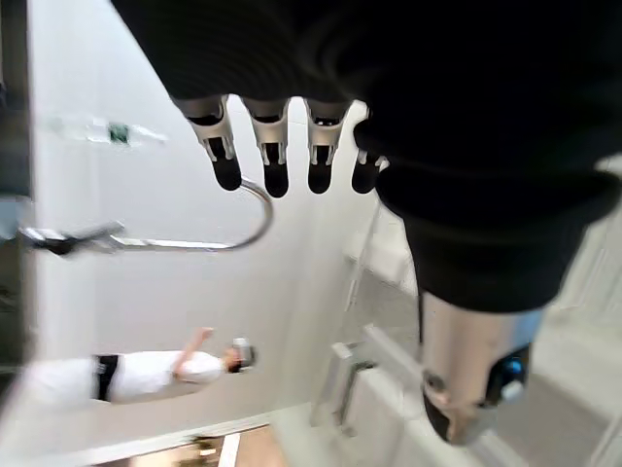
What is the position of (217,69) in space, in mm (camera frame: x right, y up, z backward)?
(-22, 41, -69)

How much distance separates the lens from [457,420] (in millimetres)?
84

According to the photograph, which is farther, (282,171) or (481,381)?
(282,171)

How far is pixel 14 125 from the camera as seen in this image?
0.453m

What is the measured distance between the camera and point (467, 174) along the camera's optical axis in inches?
1.98

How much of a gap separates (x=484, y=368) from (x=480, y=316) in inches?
0.64

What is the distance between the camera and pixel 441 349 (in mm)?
74

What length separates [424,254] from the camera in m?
0.063

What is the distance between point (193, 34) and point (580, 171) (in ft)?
0.243

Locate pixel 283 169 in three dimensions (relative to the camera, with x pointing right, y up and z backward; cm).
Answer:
(-1.7, 4.5, -17.1)

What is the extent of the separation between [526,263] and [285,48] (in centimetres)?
6.3

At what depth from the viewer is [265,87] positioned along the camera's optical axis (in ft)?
0.243

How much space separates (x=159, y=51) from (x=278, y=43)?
1.03 inches

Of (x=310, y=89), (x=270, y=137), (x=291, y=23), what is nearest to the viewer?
(x=291, y=23)

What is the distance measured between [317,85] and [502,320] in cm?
6.9

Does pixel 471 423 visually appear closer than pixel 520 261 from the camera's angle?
No

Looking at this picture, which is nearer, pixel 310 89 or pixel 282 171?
pixel 310 89

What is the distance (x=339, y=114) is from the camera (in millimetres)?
123

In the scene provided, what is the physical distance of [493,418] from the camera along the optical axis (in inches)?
3.32

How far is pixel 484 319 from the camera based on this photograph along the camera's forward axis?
0.210ft

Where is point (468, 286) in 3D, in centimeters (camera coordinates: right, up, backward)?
(3.1, -0.7, -6.0)

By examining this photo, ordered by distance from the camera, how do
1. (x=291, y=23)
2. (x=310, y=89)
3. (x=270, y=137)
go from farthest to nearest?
(x=270, y=137) > (x=310, y=89) > (x=291, y=23)
